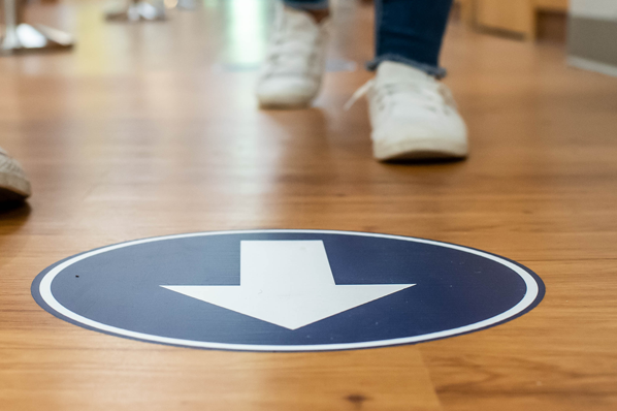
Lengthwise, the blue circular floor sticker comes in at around thirty-three centimetres.
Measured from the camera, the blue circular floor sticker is one hundred centimetres away.
